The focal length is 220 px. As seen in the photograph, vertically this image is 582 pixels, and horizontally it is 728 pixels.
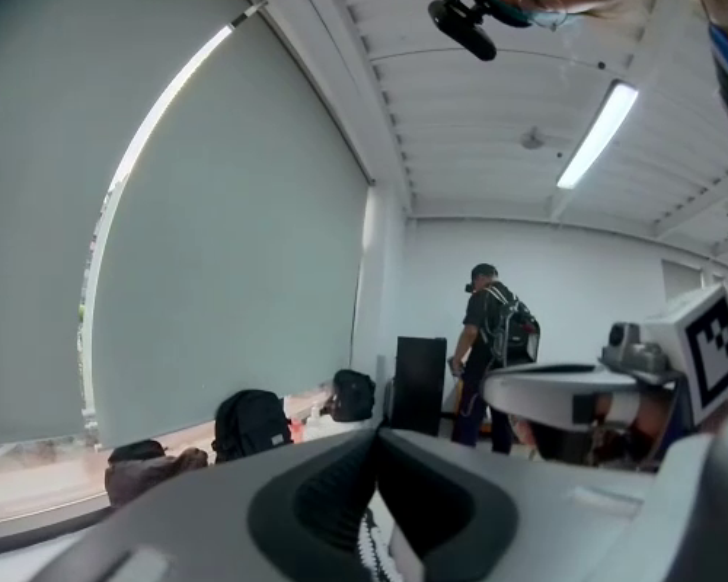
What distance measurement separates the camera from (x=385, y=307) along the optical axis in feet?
6.820

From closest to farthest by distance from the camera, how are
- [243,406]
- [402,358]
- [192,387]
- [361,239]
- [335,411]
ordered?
1. [192,387]
2. [243,406]
3. [335,411]
4. [402,358]
5. [361,239]

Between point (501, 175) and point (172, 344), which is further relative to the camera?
point (501, 175)

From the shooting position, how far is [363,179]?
6.773 feet

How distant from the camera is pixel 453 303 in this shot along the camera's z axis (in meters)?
2.760

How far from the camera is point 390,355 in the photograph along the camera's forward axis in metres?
2.398

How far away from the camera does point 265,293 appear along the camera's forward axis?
0.965m

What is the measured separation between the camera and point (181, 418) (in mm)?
536

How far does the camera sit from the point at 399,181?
90.08 inches

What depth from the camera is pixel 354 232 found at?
1.932 meters

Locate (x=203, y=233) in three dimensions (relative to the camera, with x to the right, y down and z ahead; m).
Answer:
(-0.551, -0.213, 0.666)

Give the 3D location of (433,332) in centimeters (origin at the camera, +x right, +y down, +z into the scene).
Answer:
(90.3, 53.0, 275.0)

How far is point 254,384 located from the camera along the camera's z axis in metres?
0.871

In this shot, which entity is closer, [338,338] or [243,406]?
[243,406]

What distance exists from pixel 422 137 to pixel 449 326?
7.118ft

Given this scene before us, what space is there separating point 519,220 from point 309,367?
3.287 metres

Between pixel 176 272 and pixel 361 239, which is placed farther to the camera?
pixel 361 239

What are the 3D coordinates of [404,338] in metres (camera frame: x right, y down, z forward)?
(0.321, 0.375, 1.709)

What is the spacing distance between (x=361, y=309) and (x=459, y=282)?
61.11 inches

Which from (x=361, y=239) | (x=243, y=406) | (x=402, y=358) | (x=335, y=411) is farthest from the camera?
(x=361, y=239)

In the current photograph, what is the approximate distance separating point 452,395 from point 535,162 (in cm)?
289.6

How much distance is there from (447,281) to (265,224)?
8.046ft

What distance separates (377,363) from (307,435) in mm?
901
